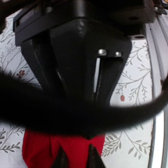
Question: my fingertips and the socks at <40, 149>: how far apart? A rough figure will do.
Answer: About 37 mm.

